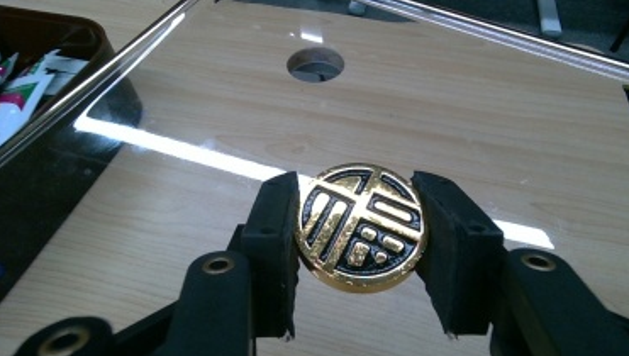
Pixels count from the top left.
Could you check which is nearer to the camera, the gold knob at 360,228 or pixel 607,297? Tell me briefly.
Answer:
Going with the gold knob at 360,228.
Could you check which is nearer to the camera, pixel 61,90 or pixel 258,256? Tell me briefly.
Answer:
Going with pixel 258,256.
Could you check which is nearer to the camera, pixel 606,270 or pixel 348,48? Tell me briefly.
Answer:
Going with pixel 606,270.
